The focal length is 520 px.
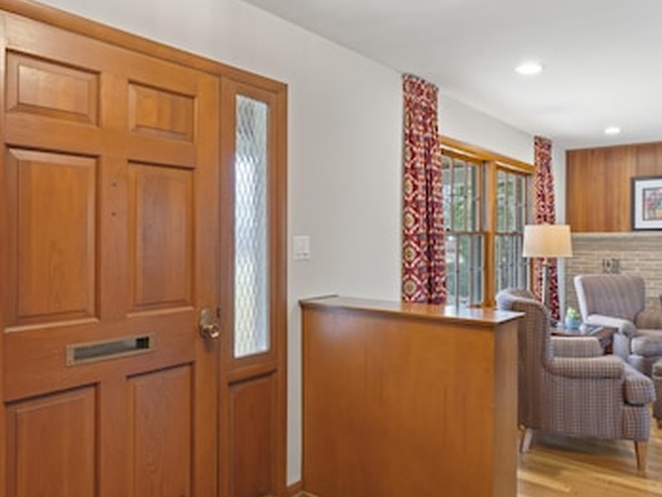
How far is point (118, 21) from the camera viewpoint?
6.81 feet

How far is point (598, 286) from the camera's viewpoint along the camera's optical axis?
16.4ft

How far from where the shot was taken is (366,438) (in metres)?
2.49

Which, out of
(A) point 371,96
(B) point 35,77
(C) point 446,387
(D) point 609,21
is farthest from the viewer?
(A) point 371,96

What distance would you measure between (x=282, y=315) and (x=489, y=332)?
3.50 feet

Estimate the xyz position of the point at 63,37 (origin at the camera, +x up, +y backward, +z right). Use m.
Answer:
(0.73, -1.90, -0.92)

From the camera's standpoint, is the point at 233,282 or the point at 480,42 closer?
the point at 233,282

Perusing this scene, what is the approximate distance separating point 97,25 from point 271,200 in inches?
39.5

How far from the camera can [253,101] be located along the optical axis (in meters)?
2.53

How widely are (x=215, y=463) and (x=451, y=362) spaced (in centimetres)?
113

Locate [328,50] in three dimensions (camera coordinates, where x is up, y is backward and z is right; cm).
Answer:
(111, -293, 0)

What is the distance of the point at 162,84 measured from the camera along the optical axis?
215 centimetres

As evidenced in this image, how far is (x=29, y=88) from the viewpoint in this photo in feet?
6.00

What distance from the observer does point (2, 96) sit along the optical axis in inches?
69.1

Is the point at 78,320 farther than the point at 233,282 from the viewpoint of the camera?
No

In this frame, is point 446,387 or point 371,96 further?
point 371,96

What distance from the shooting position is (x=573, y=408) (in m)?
2.95

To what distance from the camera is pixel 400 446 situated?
7.73 feet

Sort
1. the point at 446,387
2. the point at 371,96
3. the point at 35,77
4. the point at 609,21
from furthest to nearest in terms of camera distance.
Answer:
the point at 371,96 → the point at 609,21 → the point at 446,387 → the point at 35,77

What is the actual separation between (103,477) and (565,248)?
380 cm

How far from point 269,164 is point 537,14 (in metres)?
1.53

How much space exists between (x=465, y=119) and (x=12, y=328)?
3.60 m

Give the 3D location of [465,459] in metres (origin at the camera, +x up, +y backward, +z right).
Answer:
(-0.88, -2.13, 0.57)
